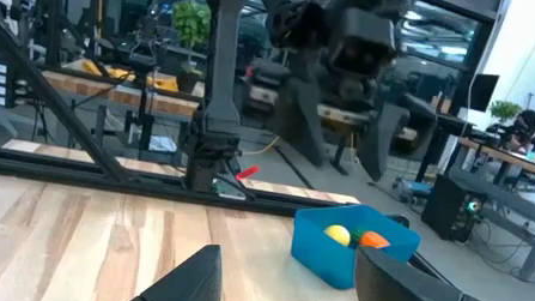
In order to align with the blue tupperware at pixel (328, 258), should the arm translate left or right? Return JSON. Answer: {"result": "right"}
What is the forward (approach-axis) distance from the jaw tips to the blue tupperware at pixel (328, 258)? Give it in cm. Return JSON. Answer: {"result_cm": 37.4}
